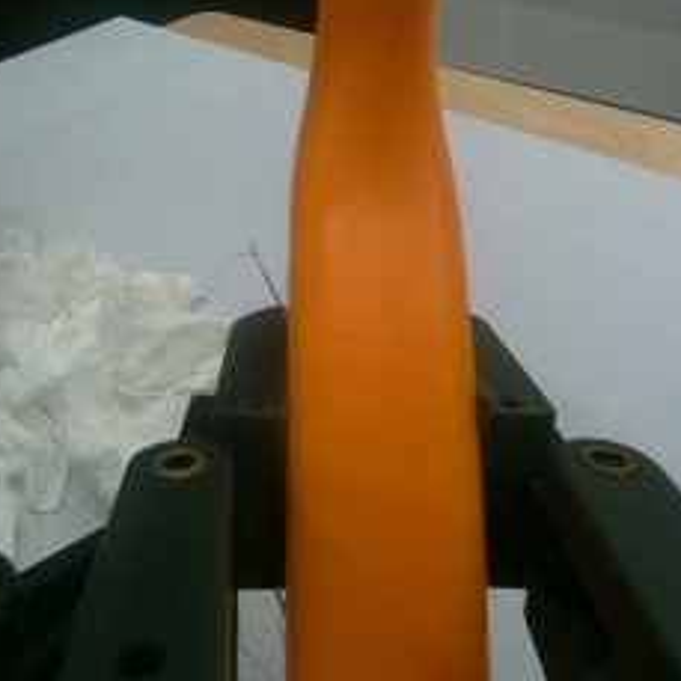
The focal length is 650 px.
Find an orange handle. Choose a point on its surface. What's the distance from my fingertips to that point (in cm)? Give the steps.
Where the fingertips would meet: pixel (347, 361), depth: about 11.2 cm
Orange handle: pixel (388, 545), depth: about 7.0 cm
Forward = object depth - fingertip depth = 7.0 - 11.2 = -4.2 cm
Right of the fingertips: about 0.1 cm
Down from the fingertips: about 1.7 cm
Total distance = sqrt(forward^2 + right^2 + down^2) = sqrt((-4.2)^2 + 0.1^2 + 1.7^2) = 4.5 cm
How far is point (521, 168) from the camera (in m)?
0.342
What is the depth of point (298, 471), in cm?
7.5
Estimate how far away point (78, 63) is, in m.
0.498
